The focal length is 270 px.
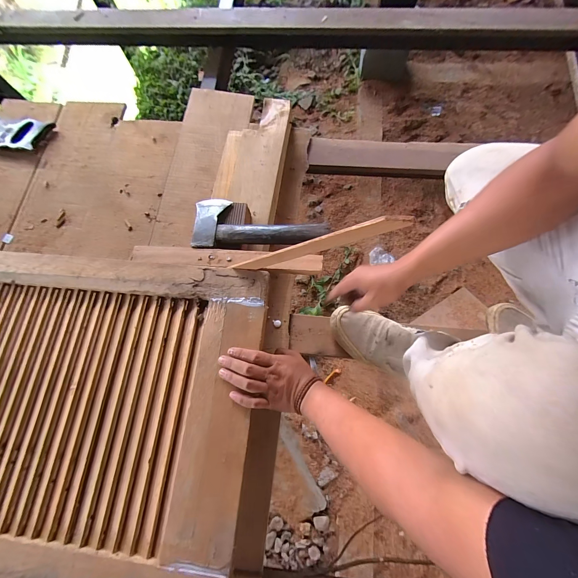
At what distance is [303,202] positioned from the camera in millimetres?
1697

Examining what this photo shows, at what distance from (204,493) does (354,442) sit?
0.250m

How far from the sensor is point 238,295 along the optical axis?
0.472m

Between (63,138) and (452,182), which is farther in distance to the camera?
(63,138)

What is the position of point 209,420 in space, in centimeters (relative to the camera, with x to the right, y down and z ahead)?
(-12.5, 20.7, 42.1)

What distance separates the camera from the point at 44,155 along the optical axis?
754 millimetres

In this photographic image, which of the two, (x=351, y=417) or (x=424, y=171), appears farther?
(x=424, y=171)

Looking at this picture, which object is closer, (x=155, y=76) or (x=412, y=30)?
(x=412, y=30)

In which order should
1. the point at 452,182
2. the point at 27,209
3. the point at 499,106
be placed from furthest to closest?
the point at 499,106 → the point at 27,209 → the point at 452,182

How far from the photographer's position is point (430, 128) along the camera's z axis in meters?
1.792

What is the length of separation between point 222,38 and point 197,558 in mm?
1359

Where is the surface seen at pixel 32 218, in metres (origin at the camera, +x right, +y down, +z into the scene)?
(-0.676, -0.184, 0.705)

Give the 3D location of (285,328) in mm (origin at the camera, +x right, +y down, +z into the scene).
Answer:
(-9, 90, 612)

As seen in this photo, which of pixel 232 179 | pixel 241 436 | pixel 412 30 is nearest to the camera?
pixel 241 436

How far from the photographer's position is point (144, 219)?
69.0 centimetres

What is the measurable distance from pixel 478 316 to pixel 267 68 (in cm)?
228.8

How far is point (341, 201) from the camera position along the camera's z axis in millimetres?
1637

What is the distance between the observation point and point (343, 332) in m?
0.577

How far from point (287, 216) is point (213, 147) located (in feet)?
0.981

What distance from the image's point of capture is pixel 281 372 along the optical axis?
0.436m

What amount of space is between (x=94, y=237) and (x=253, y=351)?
1.815 feet

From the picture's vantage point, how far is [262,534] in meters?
0.513

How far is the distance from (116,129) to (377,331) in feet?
2.938
